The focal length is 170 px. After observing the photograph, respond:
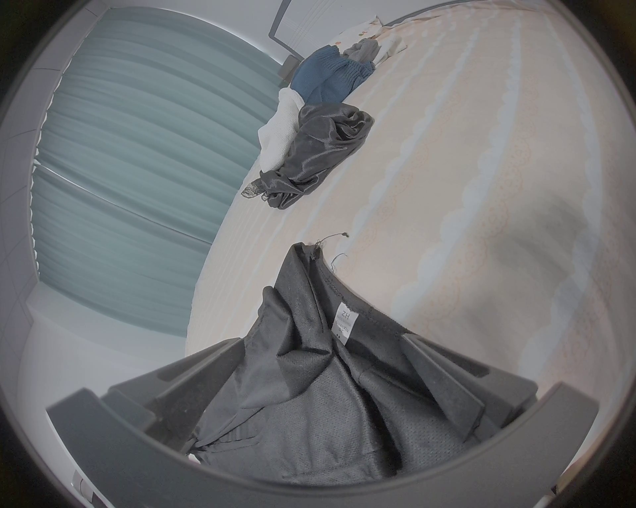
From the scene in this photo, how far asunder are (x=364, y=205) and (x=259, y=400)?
8.95 inches

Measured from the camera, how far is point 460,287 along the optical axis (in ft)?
0.253

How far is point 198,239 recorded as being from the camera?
144.0 centimetres

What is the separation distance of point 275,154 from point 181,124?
4.657 feet

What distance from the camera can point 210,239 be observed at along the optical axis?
1495 millimetres

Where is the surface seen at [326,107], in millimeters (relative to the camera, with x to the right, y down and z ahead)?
(12, -205, 195)

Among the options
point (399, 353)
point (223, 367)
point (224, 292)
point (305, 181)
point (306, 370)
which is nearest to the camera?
point (223, 367)

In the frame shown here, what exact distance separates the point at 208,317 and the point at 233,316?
0.975 feet

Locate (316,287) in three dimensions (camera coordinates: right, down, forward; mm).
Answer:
(-1, 31, 157)

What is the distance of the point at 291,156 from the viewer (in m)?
0.241

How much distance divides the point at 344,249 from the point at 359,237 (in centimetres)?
1.8

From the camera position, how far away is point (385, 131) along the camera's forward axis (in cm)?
16.6

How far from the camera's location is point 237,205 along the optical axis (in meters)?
0.808

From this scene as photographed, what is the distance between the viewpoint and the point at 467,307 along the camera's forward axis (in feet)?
0.232

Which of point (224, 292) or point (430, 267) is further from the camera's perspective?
point (224, 292)

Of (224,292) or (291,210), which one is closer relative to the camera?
(291,210)

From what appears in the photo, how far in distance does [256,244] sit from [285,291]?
194 mm

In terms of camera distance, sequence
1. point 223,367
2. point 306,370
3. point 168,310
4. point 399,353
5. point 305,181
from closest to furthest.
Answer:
1. point 223,367
2. point 399,353
3. point 306,370
4. point 305,181
5. point 168,310

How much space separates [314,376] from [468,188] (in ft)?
0.561

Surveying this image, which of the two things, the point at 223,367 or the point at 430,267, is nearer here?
the point at 223,367

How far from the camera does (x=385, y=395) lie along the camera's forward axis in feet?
0.245

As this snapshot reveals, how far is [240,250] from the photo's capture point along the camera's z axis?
1.408 ft

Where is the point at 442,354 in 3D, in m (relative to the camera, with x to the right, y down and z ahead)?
(0.057, 0.045, 0.060)
